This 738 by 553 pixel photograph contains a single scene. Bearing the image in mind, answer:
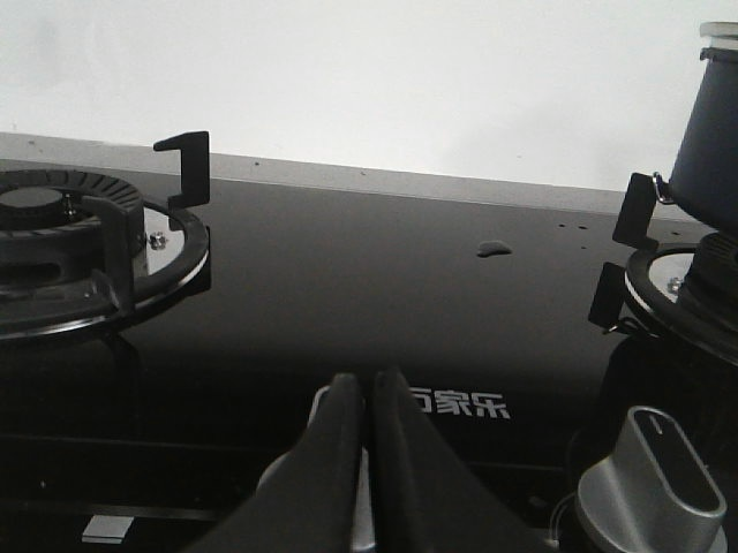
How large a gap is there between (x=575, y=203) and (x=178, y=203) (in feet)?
1.17

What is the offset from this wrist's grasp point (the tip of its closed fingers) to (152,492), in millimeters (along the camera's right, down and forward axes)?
(-70, 45, 71)

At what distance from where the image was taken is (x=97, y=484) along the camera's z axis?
0.617 feet

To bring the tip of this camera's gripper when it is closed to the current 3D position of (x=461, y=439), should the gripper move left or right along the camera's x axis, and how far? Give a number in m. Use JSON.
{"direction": "right", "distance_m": 0.036}

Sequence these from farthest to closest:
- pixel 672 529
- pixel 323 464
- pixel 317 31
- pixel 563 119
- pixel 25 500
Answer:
pixel 563 119
pixel 317 31
pixel 25 500
pixel 672 529
pixel 323 464

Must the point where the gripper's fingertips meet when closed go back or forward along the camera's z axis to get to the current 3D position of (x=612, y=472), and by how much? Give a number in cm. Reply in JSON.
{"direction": "forward", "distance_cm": 6.3}

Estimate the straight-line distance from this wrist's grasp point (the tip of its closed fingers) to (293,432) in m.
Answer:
0.11

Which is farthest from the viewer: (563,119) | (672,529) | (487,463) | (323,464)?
(563,119)

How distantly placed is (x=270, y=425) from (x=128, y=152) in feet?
1.31

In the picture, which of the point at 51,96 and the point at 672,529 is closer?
the point at 672,529

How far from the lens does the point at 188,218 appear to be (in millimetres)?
375

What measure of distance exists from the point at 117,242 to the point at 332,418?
0.19 metres

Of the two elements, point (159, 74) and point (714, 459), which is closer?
point (714, 459)

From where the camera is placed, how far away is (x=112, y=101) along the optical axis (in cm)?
54.1

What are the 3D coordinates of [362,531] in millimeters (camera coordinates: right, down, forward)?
(-1, 59, 122)

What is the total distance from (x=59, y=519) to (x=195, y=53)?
0.44 metres

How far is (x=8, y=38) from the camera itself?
0.52 metres

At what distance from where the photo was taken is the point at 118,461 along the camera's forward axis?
0.20m

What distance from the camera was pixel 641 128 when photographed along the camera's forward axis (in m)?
0.56

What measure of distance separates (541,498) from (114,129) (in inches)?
20.08

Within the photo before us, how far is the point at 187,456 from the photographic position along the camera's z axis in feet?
0.66

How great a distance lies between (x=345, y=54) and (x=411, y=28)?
0.06 metres

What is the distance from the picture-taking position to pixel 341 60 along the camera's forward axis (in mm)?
529

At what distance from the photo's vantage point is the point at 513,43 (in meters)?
0.53

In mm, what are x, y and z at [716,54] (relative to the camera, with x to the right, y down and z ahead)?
(175, -100, 289)

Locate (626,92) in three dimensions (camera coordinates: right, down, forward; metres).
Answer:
(0.245, -0.154, 0.547)

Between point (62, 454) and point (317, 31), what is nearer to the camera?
point (62, 454)
